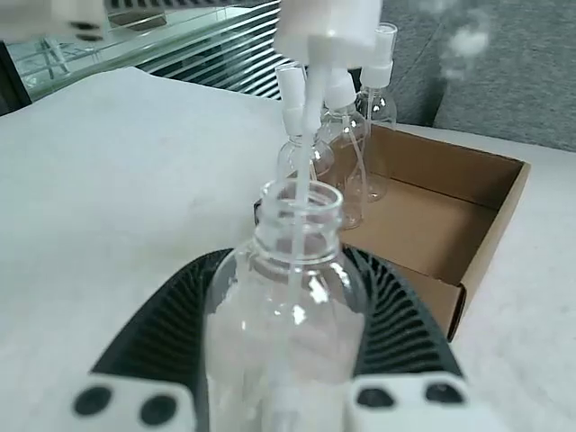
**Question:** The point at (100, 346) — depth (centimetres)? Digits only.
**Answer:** 27.4

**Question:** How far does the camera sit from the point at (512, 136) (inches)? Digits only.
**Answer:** 16.9

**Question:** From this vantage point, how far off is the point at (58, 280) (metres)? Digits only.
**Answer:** 0.328

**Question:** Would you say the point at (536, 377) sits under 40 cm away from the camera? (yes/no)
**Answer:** Yes.

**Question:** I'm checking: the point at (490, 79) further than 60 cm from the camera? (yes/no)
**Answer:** No.

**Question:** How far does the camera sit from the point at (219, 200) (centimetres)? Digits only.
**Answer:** 39.9

